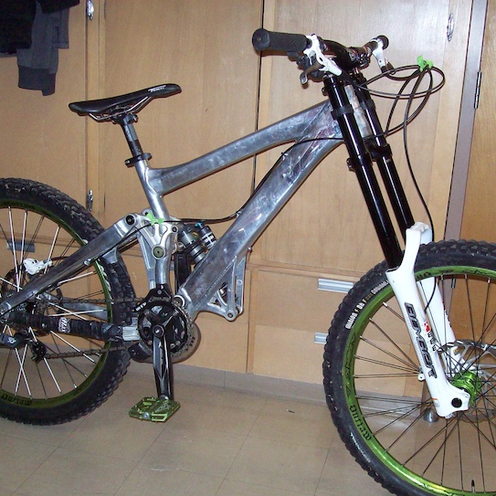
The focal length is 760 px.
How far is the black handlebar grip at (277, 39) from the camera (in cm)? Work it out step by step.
Edges: (251, 39), (309, 44)
Physical size ≈ 10.5 cm
Size in the image = √((309 − 251)² + (44 − 39)²) = 58 px
Distance = focal length × physical size / size in the image = 760 × 10.5 / 58 = 137.6 cm
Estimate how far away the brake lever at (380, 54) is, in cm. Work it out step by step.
Edges: (378, 35), (386, 73)
Physical size ≈ 9.4 cm
Size in the image = √((386 − 378)² + (73 − 35)²) = 39 px
Distance = focal length × physical size / size in the image = 760 × 9.4 / 39 = 183.2 cm
